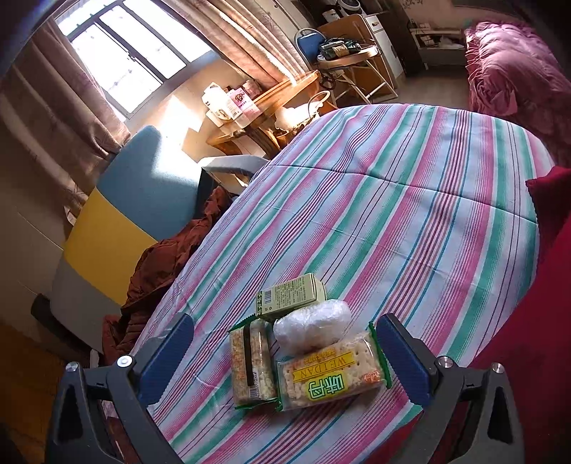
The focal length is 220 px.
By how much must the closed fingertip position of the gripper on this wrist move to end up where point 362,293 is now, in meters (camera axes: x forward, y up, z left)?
(0.078, -0.007, -0.076)

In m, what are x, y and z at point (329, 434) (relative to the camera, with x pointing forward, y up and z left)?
(0.141, -0.163, -0.040)

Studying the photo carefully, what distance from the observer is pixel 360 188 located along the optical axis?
28.0 centimetres

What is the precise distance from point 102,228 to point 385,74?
2162mm

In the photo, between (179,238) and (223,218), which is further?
(179,238)

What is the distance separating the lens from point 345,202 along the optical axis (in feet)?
0.941

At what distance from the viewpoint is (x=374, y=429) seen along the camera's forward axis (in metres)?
0.124

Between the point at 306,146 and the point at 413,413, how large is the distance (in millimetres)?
474

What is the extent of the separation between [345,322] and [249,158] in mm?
564

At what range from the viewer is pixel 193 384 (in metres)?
0.260

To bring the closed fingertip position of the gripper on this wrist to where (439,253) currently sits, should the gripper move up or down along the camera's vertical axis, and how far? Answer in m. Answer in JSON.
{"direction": "up", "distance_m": 0.033}

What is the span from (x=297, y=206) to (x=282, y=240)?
0.063 meters

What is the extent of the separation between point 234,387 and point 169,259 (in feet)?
1.450

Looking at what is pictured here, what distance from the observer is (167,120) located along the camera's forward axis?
944 millimetres

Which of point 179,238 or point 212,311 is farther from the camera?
point 179,238

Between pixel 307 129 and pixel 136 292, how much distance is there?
63.7cm

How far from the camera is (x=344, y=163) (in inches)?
12.99

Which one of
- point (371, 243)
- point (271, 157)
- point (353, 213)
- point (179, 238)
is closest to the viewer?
point (371, 243)

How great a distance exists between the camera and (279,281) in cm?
27.8

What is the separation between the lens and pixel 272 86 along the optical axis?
1095mm

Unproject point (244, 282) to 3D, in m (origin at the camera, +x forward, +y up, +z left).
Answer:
(0.315, -0.048, 0.058)

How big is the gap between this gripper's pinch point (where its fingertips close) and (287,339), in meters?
0.077

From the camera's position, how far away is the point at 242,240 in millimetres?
371

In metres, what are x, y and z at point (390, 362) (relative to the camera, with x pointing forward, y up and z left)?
(0.087, -0.054, -0.051)

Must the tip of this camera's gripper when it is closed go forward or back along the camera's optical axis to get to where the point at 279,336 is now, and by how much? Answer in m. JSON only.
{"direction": "forward", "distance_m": 0.067}

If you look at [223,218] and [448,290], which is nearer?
[448,290]

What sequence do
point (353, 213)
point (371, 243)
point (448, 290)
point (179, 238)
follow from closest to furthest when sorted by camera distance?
point (448, 290) < point (371, 243) < point (353, 213) < point (179, 238)
